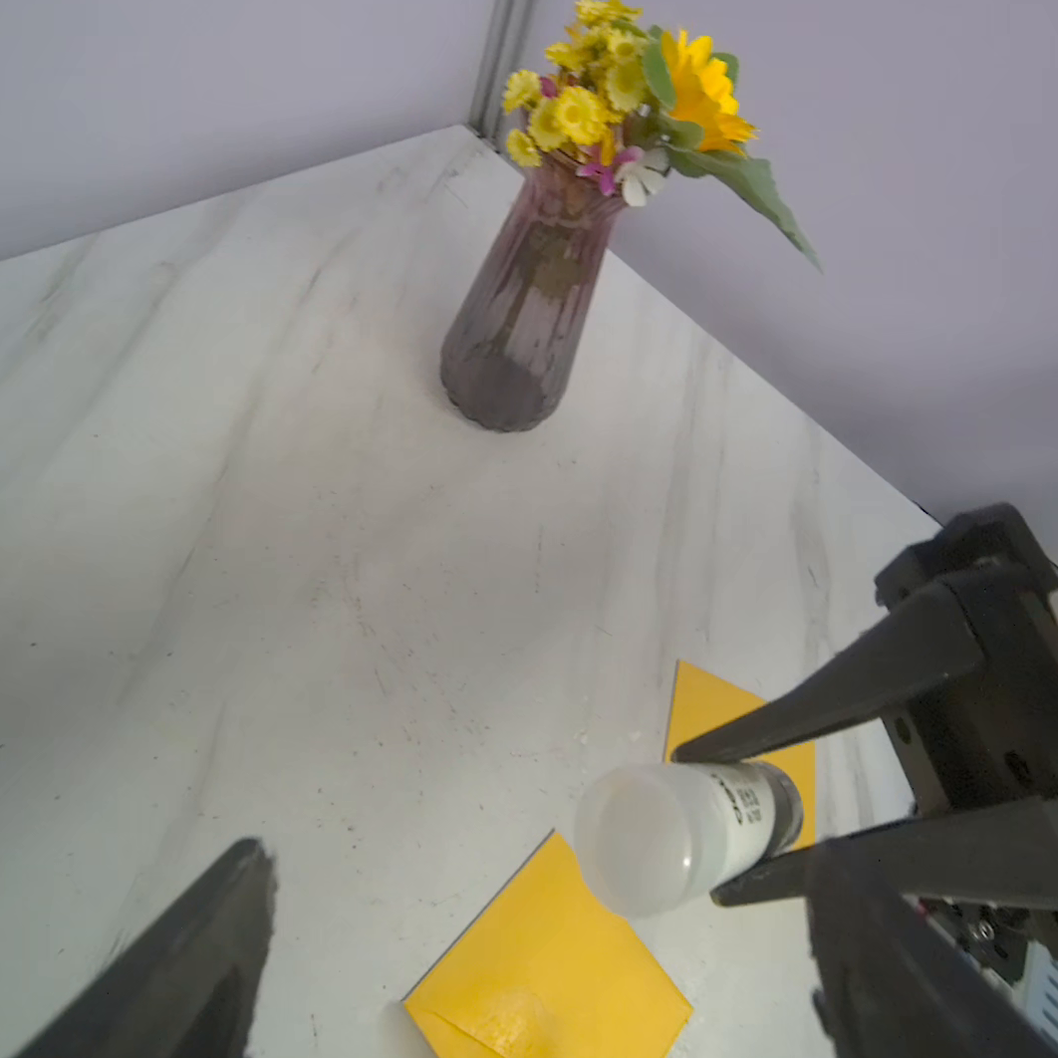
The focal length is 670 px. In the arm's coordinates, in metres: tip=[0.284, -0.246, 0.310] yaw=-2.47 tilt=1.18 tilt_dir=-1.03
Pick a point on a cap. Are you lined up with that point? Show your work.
Cap: pixel (638, 841)
Spot straight below the gripper: (352, 1018)
Error right in the image ≈ 0.028 m
Error up in the image ≈ 0.012 m
Image right, in the arm's axes = (cos(yaw), sin(yaw)) = (cos(-2.47), sin(-2.47)) = (-0.783, -0.622)
Image up, in the arm's axes = (-sin(yaw), cos(yaw)) = (0.622, -0.783)
Move = error right * image right + error up * image up = 0.028 * (-0.783, -0.622) + 0.012 * (0.622, -0.783) = (-0.014, -0.027) m
New position = tip + move = (0.284, -0.246) + (-0.014, -0.027) = (0.270, -0.273) m
Distance to move = sqrt((-0.014)^2 + (-0.027)^2) = 0.030 m
Lined up (within 0.02 m)? 0.030 >= 0.02, so no
